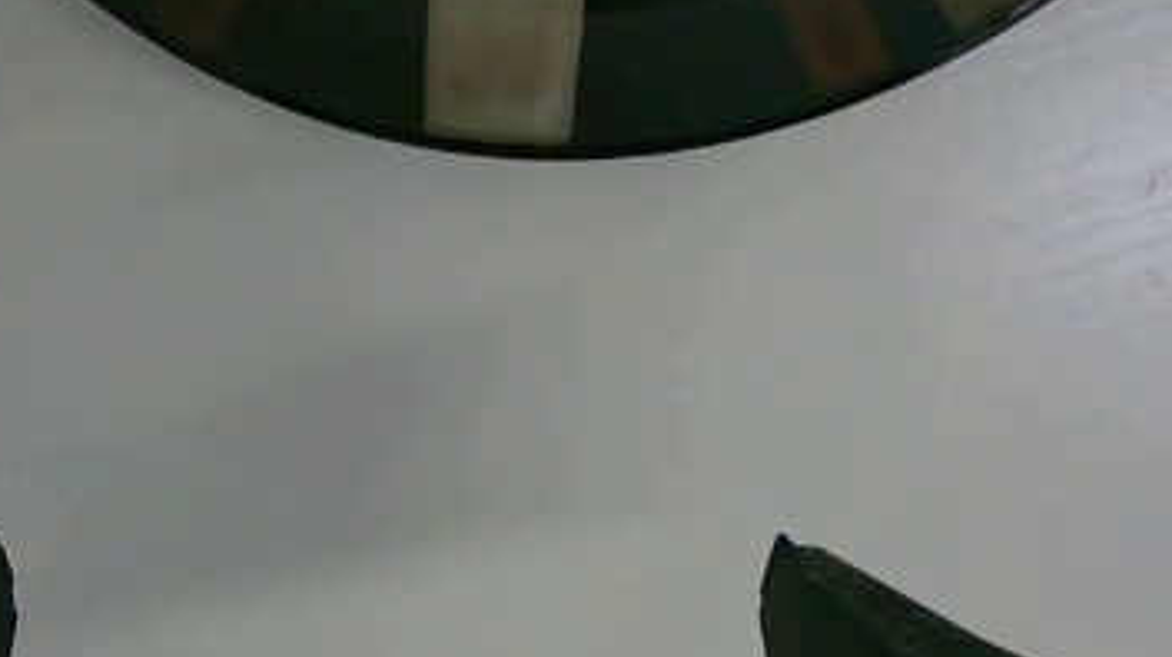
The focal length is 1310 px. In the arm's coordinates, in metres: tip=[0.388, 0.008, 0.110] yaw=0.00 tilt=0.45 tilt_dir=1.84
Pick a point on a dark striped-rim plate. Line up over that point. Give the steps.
Dark striped-rim plate: pixel (512, 48)
Going straight down, the gripper lands at: (470, 284)
Gap right in the picture ≈ 0.008 m
Gap up in the picture ≈ 0.046 m
Picture right, in the arm's axes = (cos(yaw), sin(yaw)) = (cos(0.00), sin(0.00)) = (1.000, 0.000)
Picture up, in the arm's axes = (-sin(yaw), cos(yaw)) = (0.000, 1.000)
Move = gap right × picture right + gap up × picture up = 0.008 × (1.000, 0.000) + 0.046 × (0.000, 1.000) = (0.008, 0.046) m
New position = tip + move = (0.388, 0.008) + (0.008, 0.046) = (0.396, 0.054) m
Distance to move = √(0.008² + 0.046²) = 0.047 m
Lined up before moving (within 0.02 m)? 0.047 ≥ 0.02, so no
